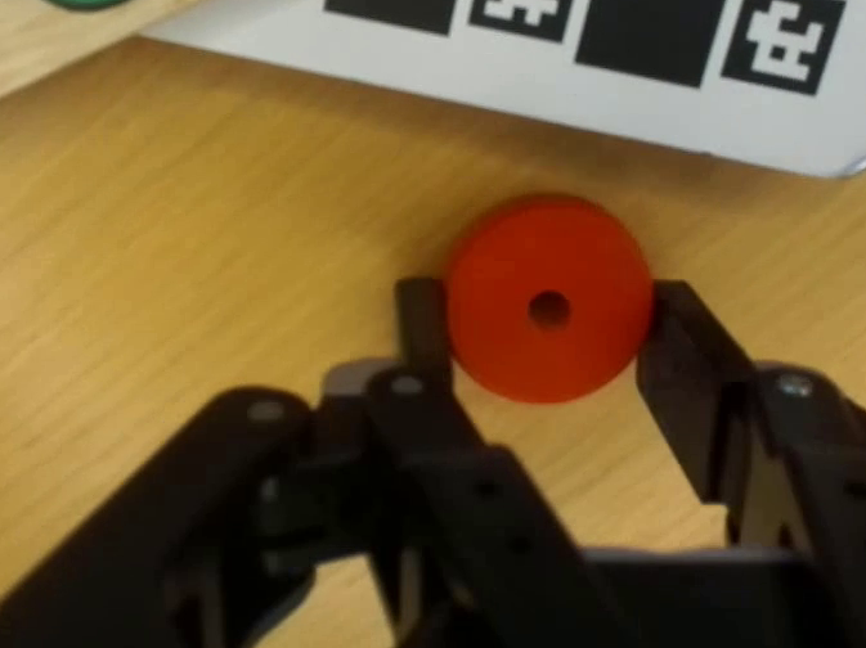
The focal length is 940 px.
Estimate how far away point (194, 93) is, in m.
0.165
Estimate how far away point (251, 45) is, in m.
0.149
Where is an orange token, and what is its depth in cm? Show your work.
Position in the image: (550, 356)
Edges: (540, 194), (558, 402)
Span in the image = sqrt((558 - 540)^2 + (402 - 194)^2) = 209 px
Real span: about 3.7 cm
Depth = focal length * real span / span in the image = 940 * 3.7 / 209 = 16.6 cm
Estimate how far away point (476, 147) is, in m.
0.168
